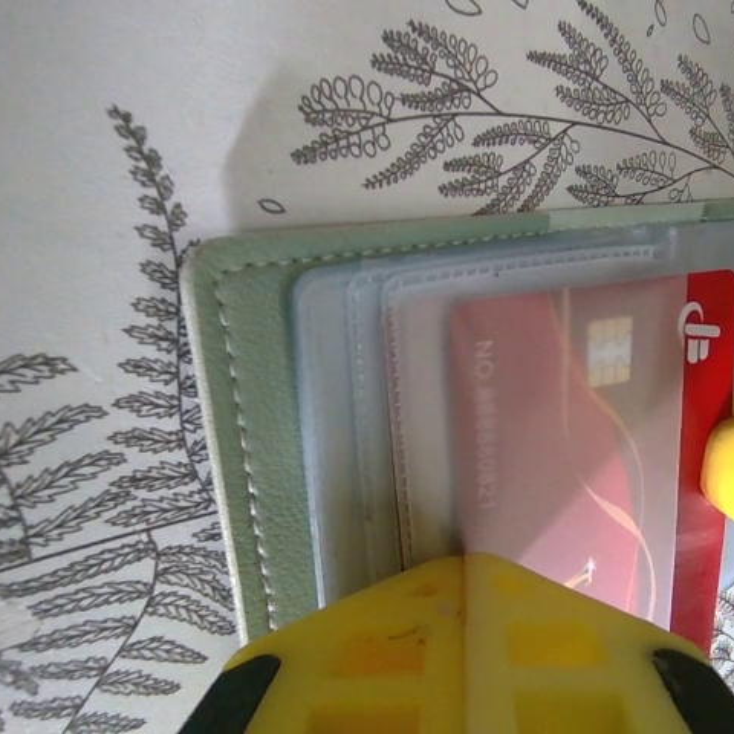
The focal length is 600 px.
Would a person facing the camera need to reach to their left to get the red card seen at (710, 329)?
yes
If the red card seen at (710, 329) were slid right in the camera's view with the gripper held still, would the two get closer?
no
